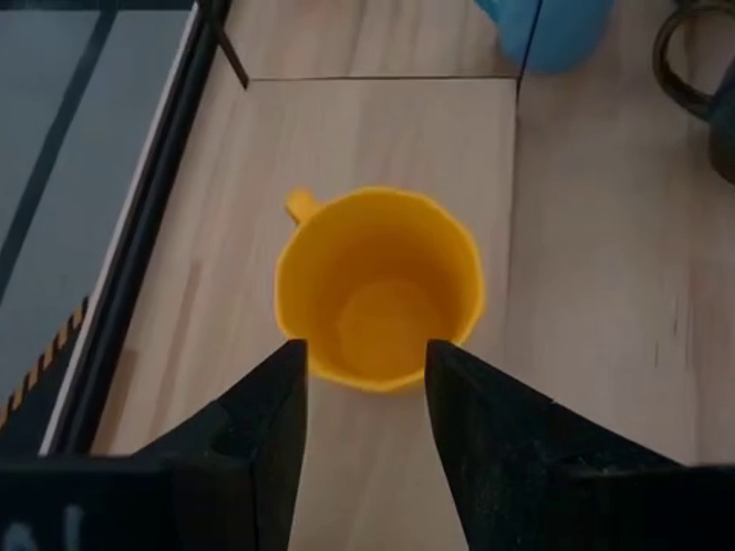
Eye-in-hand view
Q: Assess if the orange mug at (378, 288) is at a larger distance from the camera than the spot at pixel (607, 251). (Y/N)
A: N
Q: Tell me the distance between the camera and the spot at pixel (62, 418). Measure in centimetres. Just the number.
A: 33.1
Q: Tell me: the spot at pixel (356, 45) or the spot at pixel (160, 317), which is nearer the camera?
A: spot at pixel (160, 317)
Q: Find the depth of the spot at pixel (158, 135). Measure in centimetres. Just the number.
A: 39.3
Q: What's the distance to the spot at pixel (279, 196) from the camera position? Measure in centimetres. Just the number.
A: 33.1
Q: distance camera the spot at pixel (198, 112)
Measure in centimetres. Just the number.
A: 41.5
